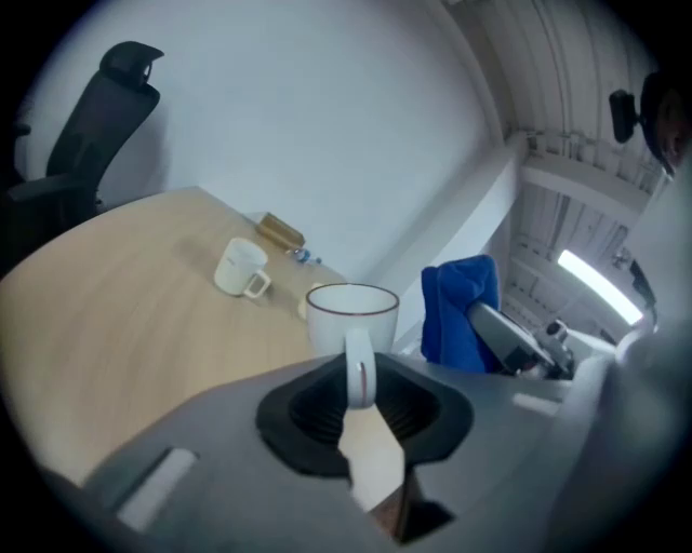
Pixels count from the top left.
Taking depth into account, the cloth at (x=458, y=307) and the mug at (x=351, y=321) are 9.6 cm apart.
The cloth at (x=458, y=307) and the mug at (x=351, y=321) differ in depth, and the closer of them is the mug.
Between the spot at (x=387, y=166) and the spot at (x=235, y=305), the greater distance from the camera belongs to the spot at (x=387, y=166).
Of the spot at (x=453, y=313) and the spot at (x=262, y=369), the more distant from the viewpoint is the spot at (x=262, y=369).
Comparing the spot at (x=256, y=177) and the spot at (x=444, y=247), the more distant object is the spot at (x=444, y=247).
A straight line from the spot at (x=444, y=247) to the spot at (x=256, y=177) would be 117.5 cm long.
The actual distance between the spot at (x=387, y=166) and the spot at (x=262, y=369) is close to 105.5 cm.
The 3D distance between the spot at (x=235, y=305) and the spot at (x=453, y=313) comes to 36.9 cm.
